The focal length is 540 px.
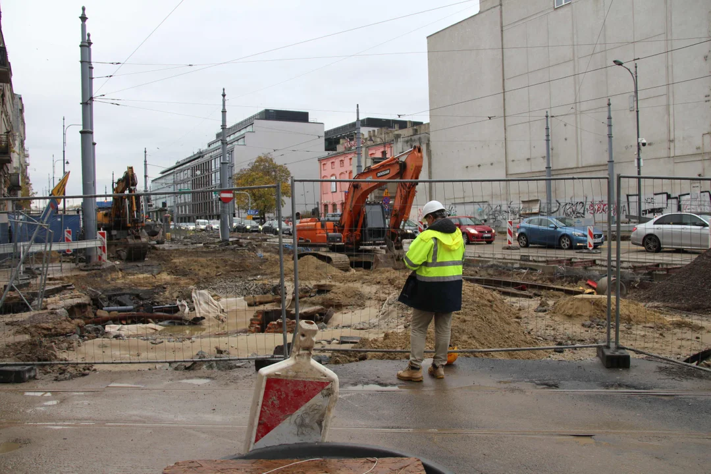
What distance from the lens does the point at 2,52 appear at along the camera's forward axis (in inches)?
934

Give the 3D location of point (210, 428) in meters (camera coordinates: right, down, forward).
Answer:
(-1.18, 1.57, 4.42)

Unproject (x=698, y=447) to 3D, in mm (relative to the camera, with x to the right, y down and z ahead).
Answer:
(2536, 1559, 4004)

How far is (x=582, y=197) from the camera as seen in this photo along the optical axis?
24.9 feet

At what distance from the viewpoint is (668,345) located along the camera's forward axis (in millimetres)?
7395

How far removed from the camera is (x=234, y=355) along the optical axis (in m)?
7.07

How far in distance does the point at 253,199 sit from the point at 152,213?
21196 millimetres

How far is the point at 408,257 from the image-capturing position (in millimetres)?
5203

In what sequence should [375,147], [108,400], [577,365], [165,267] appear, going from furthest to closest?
[375,147] → [165,267] → [577,365] → [108,400]

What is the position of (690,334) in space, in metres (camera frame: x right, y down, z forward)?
(4.93, 1.43, 7.96)

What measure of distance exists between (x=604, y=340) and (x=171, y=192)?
19.8ft

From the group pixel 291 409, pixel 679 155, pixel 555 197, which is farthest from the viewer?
pixel 679 155

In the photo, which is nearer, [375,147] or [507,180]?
[507,180]

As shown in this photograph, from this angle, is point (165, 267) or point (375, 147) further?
point (375, 147)

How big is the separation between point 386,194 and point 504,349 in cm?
1158

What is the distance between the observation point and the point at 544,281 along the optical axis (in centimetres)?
1341

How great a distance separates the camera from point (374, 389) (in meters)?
5.31

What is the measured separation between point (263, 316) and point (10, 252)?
15.3 feet

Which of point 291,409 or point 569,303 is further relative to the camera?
point 569,303

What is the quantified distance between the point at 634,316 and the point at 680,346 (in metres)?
1.32

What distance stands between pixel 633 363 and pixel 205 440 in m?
4.73

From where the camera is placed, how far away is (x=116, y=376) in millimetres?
5875

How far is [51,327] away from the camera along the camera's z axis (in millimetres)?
7988
